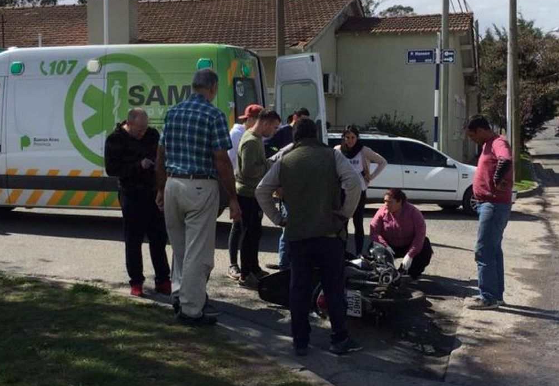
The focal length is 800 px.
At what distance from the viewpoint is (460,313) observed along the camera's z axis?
7.49m

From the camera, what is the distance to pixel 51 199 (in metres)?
11.8

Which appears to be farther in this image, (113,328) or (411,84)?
(411,84)

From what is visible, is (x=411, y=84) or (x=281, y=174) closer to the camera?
(x=281, y=174)

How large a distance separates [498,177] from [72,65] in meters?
6.73

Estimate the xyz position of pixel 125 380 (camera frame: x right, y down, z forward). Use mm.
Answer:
(-939, 1138, 4847)

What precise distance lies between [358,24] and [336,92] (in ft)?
12.1

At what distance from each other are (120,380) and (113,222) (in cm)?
840

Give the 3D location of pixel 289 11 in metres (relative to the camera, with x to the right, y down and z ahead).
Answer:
(0.35, -6.62, 29.13)

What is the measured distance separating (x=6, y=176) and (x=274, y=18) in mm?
17297

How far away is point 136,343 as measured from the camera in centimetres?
567

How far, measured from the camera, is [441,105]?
2142 cm

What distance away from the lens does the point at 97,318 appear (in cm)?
630

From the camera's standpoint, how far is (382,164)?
945cm

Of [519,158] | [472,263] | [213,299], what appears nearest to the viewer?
[213,299]

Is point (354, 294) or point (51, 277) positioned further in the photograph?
point (51, 277)

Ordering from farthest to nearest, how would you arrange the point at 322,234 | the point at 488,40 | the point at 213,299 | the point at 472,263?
the point at 488,40
the point at 472,263
the point at 213,299
the point at 322,234

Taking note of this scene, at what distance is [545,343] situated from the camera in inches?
258

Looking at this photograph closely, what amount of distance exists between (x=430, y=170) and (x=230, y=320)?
963 cm

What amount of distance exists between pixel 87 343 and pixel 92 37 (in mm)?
22552

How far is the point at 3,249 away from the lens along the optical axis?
10.3 m

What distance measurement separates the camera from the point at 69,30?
29635 mm

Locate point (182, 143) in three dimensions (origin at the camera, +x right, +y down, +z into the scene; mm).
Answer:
(-750, -385, 6182)
